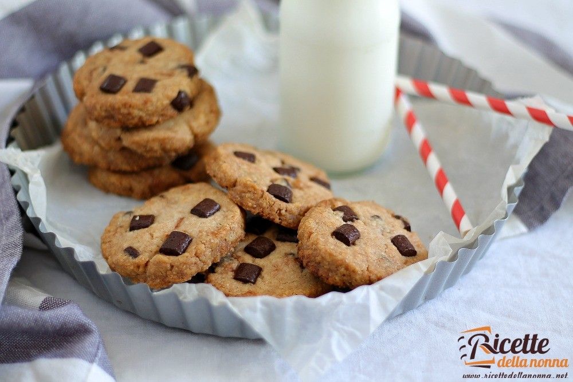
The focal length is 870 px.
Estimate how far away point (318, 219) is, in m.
0.39
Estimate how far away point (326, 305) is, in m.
0.36
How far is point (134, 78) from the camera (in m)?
0.43
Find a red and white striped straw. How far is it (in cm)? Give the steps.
Location: (432, 162)
Opposite edges: (396, 87), (466, 232)
Span in pixels = √((466 - 396)² + (232 - 87)²) = 161 px
Physical span ≈ 8.4 cm
Depth = focal length × physical span / span in pixels = 870 × 8.4 / 161 = 45.4 cm
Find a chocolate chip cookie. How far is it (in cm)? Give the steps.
Location: (173, 235)
Opposite edges: (105, 258), (242, 212)
Span in pixels = √((242 - 105)² + (258 - 212)²) = 145 px
Physical span ≈ 6.5 cm
Depth = focal length × physical span / span in pixels = 870 × 6.5 / 145 = 39.0 cm
